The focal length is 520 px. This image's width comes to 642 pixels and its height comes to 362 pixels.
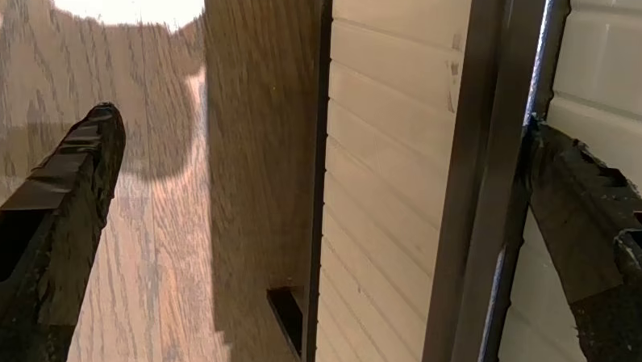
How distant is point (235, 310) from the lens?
45.4 centimetres

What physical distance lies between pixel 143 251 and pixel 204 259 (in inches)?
1.97

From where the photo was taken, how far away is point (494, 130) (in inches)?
5.83

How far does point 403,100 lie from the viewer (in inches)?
8.31

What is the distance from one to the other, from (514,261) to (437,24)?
0.083 m

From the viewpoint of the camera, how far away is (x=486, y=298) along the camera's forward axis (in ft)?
0.545

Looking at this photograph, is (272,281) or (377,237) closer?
(377,237)

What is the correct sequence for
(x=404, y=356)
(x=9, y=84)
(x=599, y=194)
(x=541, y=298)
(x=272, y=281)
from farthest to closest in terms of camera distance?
(x=272, y=281) → (x=9, y=84) → (x=404, y=356) → (x=541, y=298) → (x=599, y=194)

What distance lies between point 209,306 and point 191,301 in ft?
0.055

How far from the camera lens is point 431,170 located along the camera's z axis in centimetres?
19.7

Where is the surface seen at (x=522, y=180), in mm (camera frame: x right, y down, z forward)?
(53, 0, 145)

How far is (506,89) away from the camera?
0.144 metres

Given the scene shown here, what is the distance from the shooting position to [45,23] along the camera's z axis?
0.315 m

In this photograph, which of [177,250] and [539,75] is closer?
[539,75]

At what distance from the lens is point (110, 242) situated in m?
0.389

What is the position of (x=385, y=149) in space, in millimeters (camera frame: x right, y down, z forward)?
(27, -14, 228)

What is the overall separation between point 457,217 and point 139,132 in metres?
0.264

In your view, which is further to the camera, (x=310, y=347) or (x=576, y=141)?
(x=310, y=347)

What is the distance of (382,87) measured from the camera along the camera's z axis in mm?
226

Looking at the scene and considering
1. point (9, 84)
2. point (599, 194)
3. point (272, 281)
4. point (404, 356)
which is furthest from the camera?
point (272, 281)

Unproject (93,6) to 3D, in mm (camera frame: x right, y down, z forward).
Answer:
(-147, -113, 321)

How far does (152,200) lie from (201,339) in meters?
0.142

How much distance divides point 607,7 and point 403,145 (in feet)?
0.315
